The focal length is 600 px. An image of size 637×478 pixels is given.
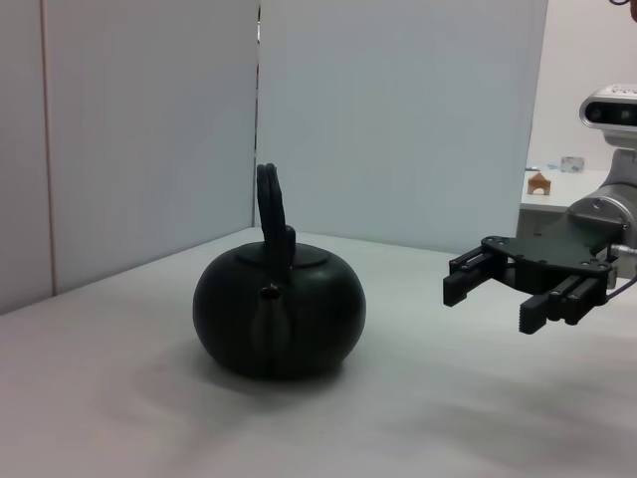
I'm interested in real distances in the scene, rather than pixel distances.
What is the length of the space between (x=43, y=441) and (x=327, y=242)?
57.1cm

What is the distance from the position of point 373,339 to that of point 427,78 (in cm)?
43.6

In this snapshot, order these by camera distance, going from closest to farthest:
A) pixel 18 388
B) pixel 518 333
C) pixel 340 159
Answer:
pixel 18 388 → pixel 518 333 → pixel 340 159

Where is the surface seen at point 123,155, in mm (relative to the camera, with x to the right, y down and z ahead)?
(-205, -94, 666)

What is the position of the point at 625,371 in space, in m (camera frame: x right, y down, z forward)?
(0.251, 0.105, 0.490)

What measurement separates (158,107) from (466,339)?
0.430m

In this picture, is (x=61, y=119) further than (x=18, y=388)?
Yes

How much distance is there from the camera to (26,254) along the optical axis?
56.8cm

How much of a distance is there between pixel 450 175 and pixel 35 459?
2.116 ft

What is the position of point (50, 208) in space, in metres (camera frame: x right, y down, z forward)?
(-0.250, -0.031, 0.585)

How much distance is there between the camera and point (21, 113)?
21.21 inches

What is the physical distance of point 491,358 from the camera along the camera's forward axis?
0.503m

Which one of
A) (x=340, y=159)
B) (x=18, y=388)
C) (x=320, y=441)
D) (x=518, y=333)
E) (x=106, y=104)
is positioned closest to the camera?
(x=320, y=441)

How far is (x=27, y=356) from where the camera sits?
1.544 feet

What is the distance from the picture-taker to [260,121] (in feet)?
3.024

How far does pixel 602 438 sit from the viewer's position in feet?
1.274

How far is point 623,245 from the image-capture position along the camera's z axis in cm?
42.3

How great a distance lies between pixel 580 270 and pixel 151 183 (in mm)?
501

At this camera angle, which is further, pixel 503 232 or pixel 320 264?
pixel 503 232

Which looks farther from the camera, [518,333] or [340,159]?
[340,159]

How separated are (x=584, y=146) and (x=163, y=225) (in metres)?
1.876

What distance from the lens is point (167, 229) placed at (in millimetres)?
756

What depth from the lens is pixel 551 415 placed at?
415 mm
